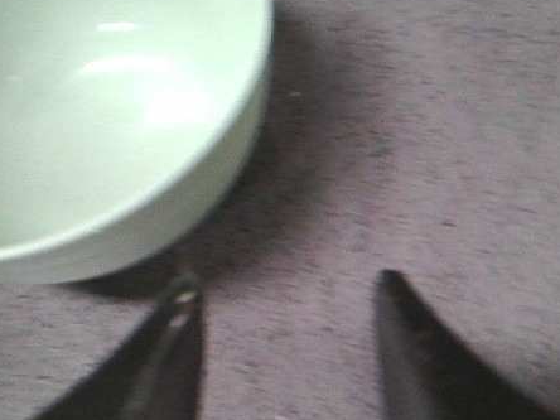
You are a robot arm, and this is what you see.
Q: In the wrist camera image, what side-to-side and up-down translation aligns the tool tip with the bowl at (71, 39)? No need to be exact.
A: 11 centimeters left and 1 centimeter up, then it's aligned.
Q: Along the approach vector, what's the offset from the TCP to the bowl? No need to be exact.
A: 24 centimeters forward.
